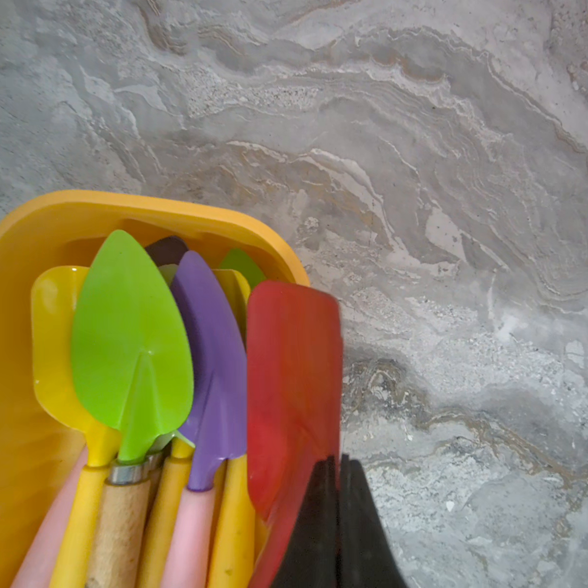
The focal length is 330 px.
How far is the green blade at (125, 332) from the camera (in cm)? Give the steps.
Actual size ≈ 10.5 cm
Endpoints: (109, 235), (145, 451)
Size in pixels = √((145 - 109)² + (451 - 235)²) = 219 px
Distance = focal length · actual size / size in pixels = 330 · 10.5 / 219 = 15.8 cm
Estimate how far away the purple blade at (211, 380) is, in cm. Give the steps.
Actual size ≈ 10.1 cm
Endpoints: (205, 263), (217, 469)
Size in pixels = √((217 - 205)² + (469 - 263)²) = 206 px
Distance = focal length · actual size / size in pixels = 330 · 10.1 / 206 = 16.2 cm
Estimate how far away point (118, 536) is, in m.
0.16
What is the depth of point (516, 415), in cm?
21.4
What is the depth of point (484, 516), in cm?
21.1
